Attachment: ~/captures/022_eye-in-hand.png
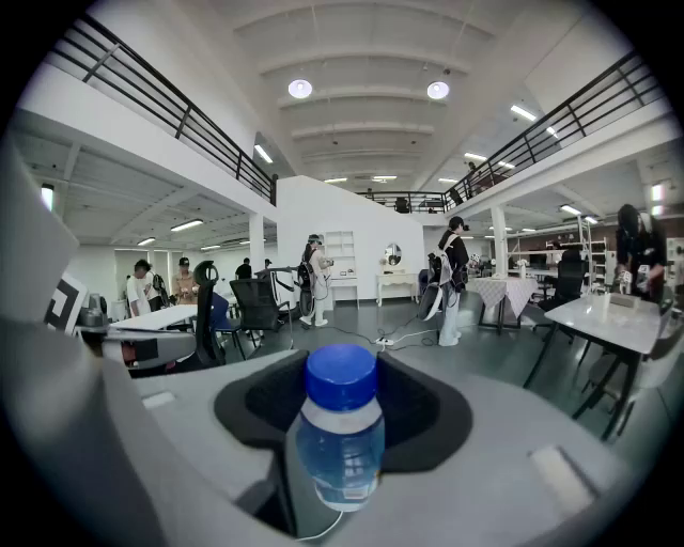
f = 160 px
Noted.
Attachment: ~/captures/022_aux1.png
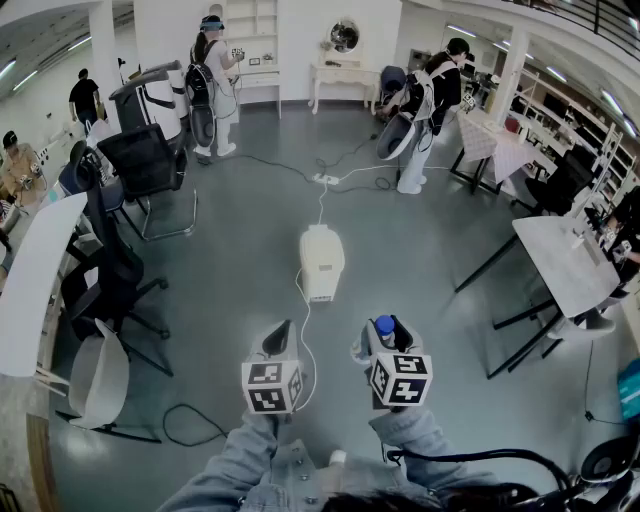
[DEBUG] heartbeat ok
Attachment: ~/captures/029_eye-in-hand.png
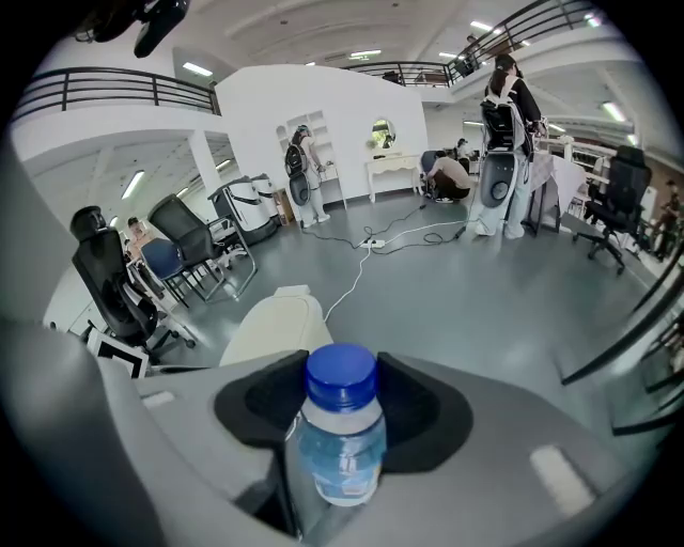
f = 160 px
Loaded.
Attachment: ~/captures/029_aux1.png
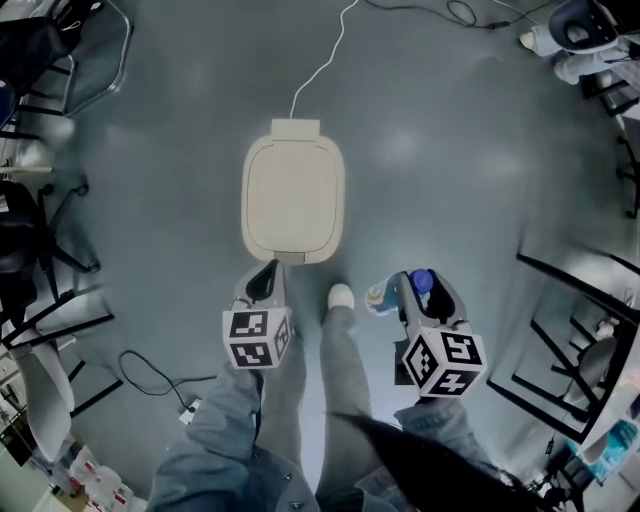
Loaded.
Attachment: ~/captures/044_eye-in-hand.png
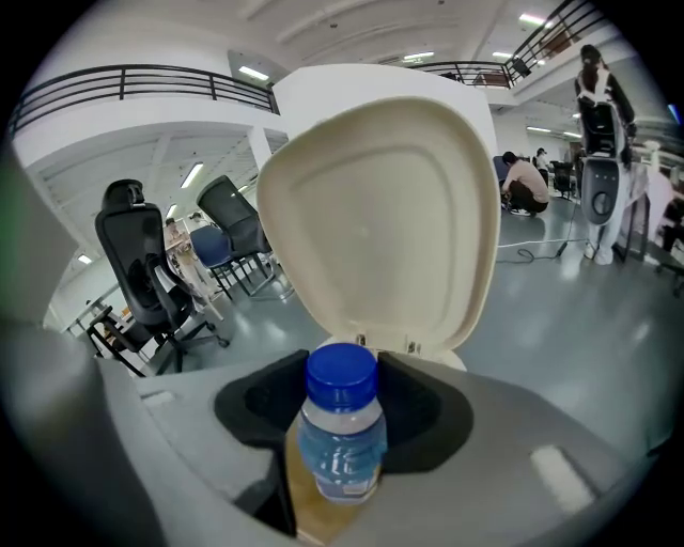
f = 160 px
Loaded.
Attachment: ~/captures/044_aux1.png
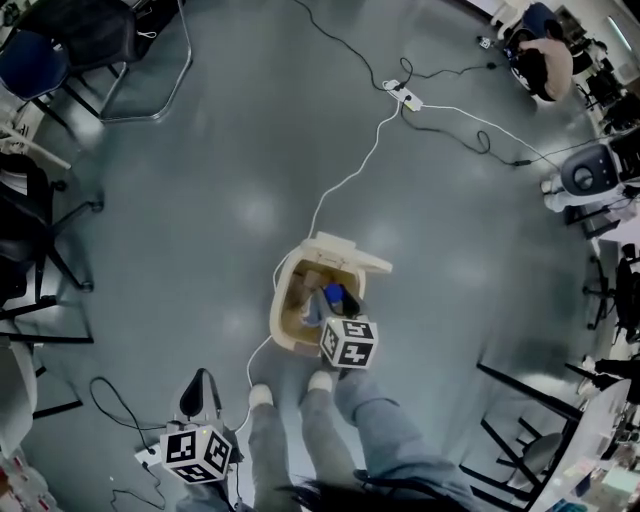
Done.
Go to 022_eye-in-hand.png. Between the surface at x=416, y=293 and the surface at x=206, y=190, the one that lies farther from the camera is the surface at x=416, y=293.
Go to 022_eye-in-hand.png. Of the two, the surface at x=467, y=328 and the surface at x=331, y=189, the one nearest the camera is the surface at x=467, y=328.
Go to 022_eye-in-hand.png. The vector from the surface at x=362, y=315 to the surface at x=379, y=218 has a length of 2.51 m.
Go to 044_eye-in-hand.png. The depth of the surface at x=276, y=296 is 1.25 m.
